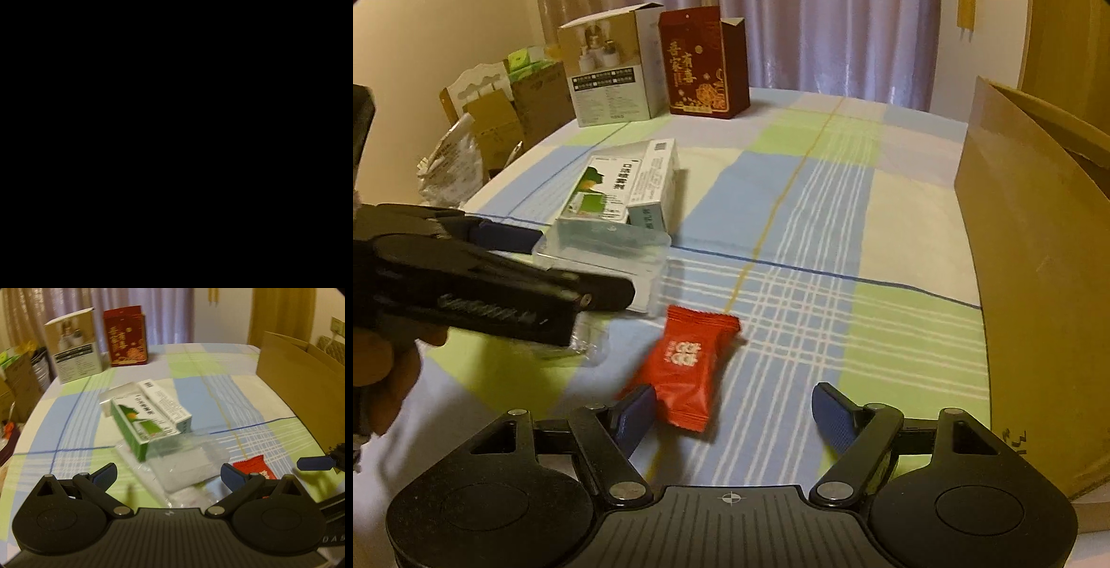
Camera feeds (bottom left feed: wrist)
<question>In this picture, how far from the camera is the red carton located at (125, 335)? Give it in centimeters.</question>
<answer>35.5 centimeters</answer>
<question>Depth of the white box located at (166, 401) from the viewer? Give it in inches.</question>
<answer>9.1 inches</answer>
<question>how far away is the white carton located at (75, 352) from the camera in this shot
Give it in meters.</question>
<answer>0.329 meters</answer>
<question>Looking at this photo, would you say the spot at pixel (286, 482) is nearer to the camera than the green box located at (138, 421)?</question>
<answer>yes</answer>
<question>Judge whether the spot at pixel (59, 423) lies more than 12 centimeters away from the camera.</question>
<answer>yes</answer>
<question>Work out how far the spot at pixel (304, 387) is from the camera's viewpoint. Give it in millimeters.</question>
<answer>220 millimeters</answer>
